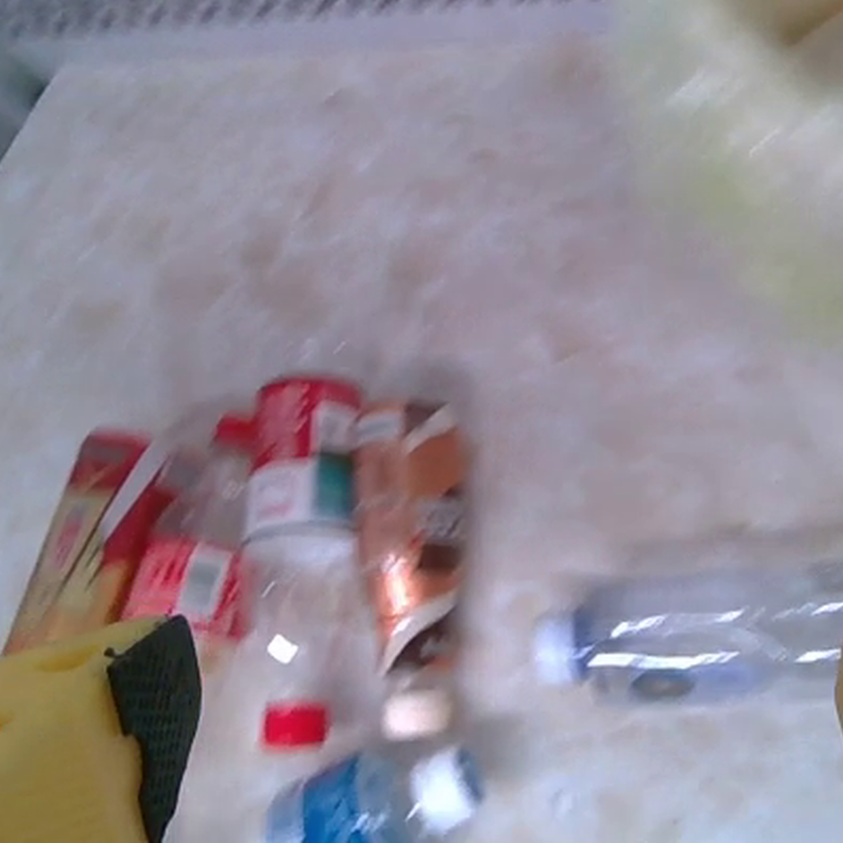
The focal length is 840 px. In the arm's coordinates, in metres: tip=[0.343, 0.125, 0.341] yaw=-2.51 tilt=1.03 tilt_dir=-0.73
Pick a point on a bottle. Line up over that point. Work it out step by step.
Bottle: at (381, 795)
Spot straight below the gripper: (758, 792)
Gap right in the image ≈ -0.157 m
Gap up in the image ≈ 0.001 m
Image right, in the arm's axes = (cos(yaw), sin(yaw)) = (cos(-2.51), sin(-2.51)) = (-0.807, -0.590)
Image up, in the arm's axes = (-sin(yaw), cos(yaw)) = (0.590, -0.807)
Move = gap right × image right + gap up × image up = -0.157 × (-0.807, -0.590) + 0.001 × (0.590, -0.807) = (0.127, 0.092) m
New position = tip + move = (0.343, 0.125) + (0.127, 0.092) = (0.470, 0.217) m
Distance to move = √(0.127² + 0.092²) = 0.157 m
Lined up to begin with (within 0.02 m)? 0.157 ≥ 0.02, so no
